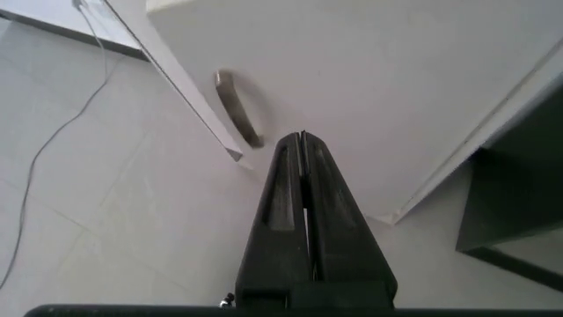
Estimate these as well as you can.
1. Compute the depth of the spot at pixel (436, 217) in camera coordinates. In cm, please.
Approx. 79.9 centimetres
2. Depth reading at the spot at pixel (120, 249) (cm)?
Approx. 94.0 centimetres
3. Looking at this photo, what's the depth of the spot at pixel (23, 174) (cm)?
Approx. 117.5 centimetres
